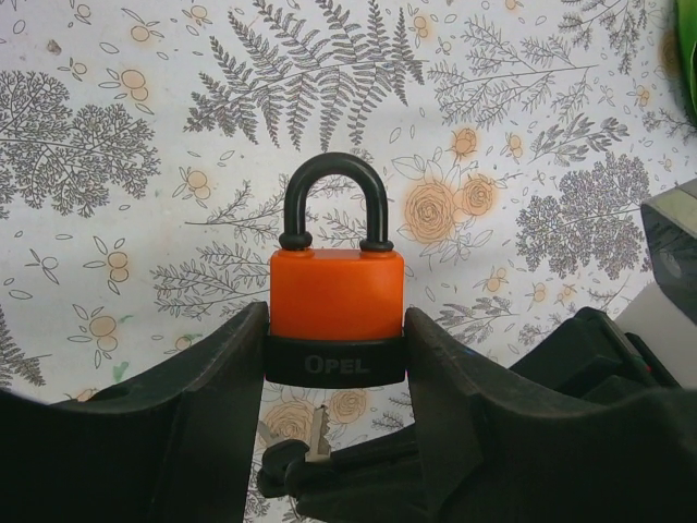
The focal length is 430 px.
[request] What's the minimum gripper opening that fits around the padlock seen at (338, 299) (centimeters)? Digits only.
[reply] 4.0
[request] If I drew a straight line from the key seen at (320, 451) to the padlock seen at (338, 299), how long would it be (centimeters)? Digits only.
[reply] 7.5
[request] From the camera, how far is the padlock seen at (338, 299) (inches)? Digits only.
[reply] 5.1
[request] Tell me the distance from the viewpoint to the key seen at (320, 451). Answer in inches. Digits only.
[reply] 6.6
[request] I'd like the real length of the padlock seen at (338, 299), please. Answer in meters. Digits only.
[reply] 0.072
